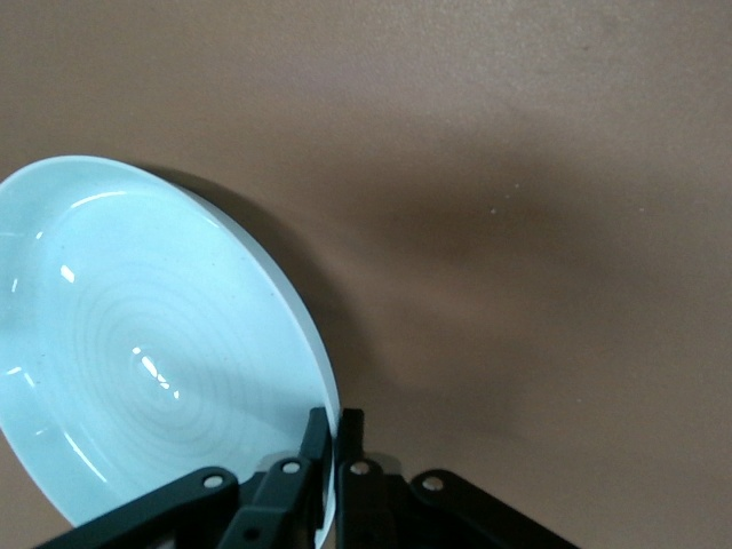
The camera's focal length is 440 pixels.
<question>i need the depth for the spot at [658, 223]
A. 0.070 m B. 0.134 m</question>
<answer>B.</answer>
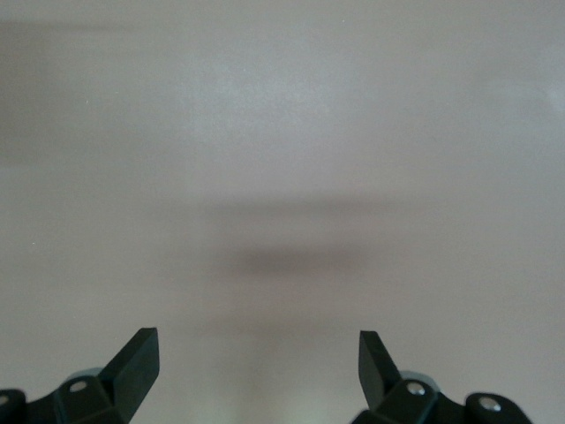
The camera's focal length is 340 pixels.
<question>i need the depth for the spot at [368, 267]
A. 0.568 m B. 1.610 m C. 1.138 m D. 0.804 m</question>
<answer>A.</answer>
